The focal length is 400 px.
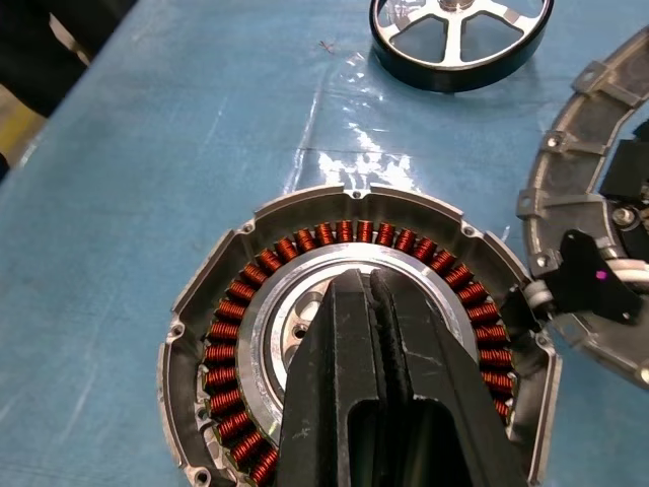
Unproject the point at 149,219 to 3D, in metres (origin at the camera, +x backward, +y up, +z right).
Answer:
(-0.163, 0.011, -0.070)

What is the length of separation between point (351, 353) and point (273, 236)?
7.5cm

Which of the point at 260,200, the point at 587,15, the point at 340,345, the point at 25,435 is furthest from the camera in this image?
the point at 587,15

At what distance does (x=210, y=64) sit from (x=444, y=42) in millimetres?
121

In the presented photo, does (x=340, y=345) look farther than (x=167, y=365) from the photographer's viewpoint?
No

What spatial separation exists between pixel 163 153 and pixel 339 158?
0.263 ft

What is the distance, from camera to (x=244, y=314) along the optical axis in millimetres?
119

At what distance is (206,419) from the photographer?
109mm

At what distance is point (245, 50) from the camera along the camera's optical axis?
217 millimetres

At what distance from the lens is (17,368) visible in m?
0.135

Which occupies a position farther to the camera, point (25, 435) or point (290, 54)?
point (290, 54)

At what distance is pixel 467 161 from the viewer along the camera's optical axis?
0.167m

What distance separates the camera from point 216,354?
11.5cm

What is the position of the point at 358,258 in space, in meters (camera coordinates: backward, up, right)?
(-0.124, -0.003, 0.012)

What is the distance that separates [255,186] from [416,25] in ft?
0.430

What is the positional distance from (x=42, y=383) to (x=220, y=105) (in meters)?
0.139

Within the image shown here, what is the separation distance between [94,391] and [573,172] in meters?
0.161

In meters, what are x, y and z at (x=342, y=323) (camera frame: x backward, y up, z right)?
(-0.072, -0.014, 0.004)

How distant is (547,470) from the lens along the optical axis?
0.358 feet

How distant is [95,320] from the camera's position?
0.142 meters

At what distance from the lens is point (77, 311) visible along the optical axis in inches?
5.69

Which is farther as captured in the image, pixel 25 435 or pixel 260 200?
pixel 260 200

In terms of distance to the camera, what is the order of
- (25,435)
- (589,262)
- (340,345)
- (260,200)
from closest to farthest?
(340,345)
(589,262)
(25,435)
(260,200)
